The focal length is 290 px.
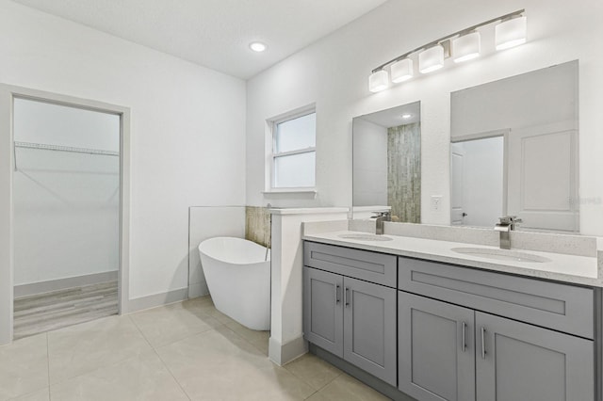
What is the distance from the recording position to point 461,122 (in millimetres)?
1883

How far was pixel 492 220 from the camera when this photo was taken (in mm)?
1738

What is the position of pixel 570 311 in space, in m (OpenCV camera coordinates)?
(0.97, 0.40, 1.03)

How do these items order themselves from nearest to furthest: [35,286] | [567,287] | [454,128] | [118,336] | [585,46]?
[567,287]
[585,46]
[454,128]
[118,336]
[35,286]

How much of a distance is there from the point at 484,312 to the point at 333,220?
127 centimetres

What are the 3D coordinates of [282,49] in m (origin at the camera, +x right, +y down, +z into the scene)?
(-0.20, -1.60, 3.01)

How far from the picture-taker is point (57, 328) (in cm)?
248

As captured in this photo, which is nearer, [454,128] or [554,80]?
[554,80]

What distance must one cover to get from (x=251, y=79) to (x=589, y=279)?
3.67 m

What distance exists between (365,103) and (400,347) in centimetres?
185

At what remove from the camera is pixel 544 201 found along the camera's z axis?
157 centimetres

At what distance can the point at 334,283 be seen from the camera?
1.88m

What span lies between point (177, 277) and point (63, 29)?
2559mm

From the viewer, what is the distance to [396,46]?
86.8 inches

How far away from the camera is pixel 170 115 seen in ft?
10.3

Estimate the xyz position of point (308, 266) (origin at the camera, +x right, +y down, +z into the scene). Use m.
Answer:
(0.05, 0.48, 2.06)

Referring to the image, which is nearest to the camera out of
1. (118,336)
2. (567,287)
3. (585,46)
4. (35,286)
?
(567,287)

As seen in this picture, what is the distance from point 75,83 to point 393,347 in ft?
10.9

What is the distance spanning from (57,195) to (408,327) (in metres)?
4.07

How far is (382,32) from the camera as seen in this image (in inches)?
90.2

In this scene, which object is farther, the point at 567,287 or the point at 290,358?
the point at 290,358

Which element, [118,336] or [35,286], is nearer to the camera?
[118,336]

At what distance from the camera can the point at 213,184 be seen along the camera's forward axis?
138 inches
